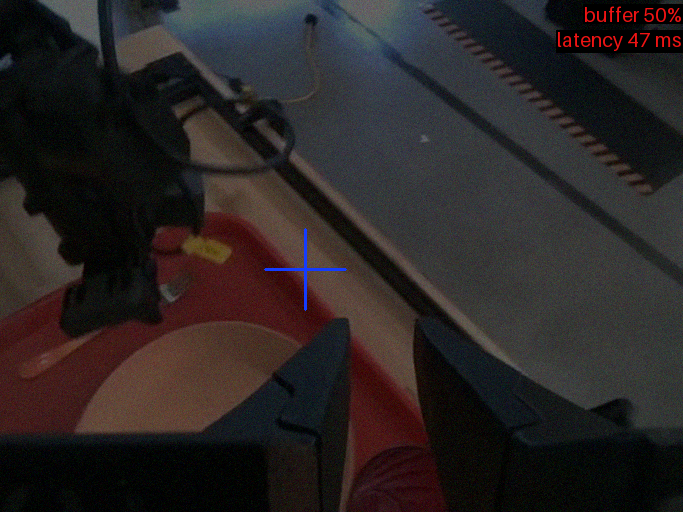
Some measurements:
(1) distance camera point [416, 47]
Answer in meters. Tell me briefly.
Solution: It's roughly 2.26 m from the lens.
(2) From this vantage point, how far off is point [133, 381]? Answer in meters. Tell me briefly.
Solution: About 0.45 m from the camera.
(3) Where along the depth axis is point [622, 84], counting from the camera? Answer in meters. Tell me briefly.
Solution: The depth is 2.23 m.
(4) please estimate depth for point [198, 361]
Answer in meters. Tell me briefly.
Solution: The depth is 0.48 m.
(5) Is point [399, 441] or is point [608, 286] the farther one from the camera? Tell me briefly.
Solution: The more distant is point [608, 286].
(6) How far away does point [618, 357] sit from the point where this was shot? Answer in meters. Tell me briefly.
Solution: Somewhere near 1.46 m.
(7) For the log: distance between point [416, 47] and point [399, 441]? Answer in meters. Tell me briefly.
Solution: Around 2.18 m, point to point.
